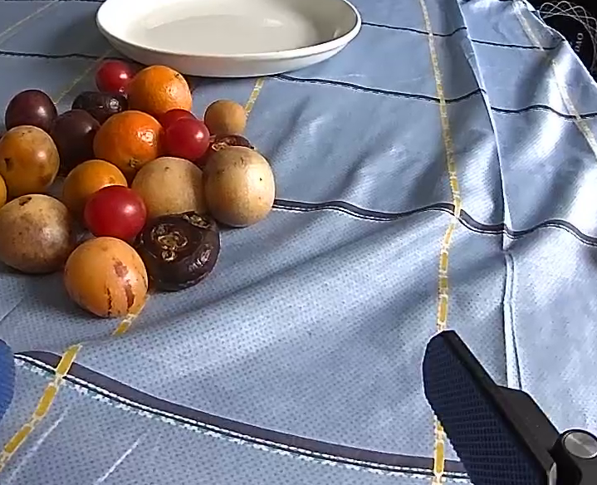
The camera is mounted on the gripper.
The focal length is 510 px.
1. Note to self: check how much farther point column 494, row 51 is from the camera than point column 235, row 131. Measure in centimetres. Round it. Reply in plain English.
Point column 494, row 51 is more remote from the camera than point column 235, row 131 by 17 centimetres.
2. Note to self: check how much farther point column 594, row 286 is from the camera than point column 374, row 479. Measure in centimetres. Round it. Reply in plain English.
Point column 594, row 286 is more remote from the camera than point column 374, row 479 by 10 centimetres.
3. Note to self: check how much farther point column 32, row 364 is from the camera than point column 558, row 456. Measure in centimetres. Round it. Reply in plain English.
Point column 32, row 364 is more remote from the camera than point column 558, row 456 by 11 centimetres.
4. What's the range from the camera to point column 111, row 411 (centimetres)? Round it. Reply in plain English.
Along the camera's viewing axis, point column 111, row 411 is 19 centimetres out.
5. Measure point column 558, row 456 to point column 32, row 364, straight line. Measure in centimetres. Round it. Reply in plain English.
The vector from point column 558, row 456 to point column 32, row 364 has a length of 19 centimetres.
6. Straight-line distance, point column 111, row 411 to point column 374, row 479 (centimetres)? Round it. Reply in plain English.
Point column 374, row 479 lies at a distance from point column 111, row 411 of about 11 centimetres.
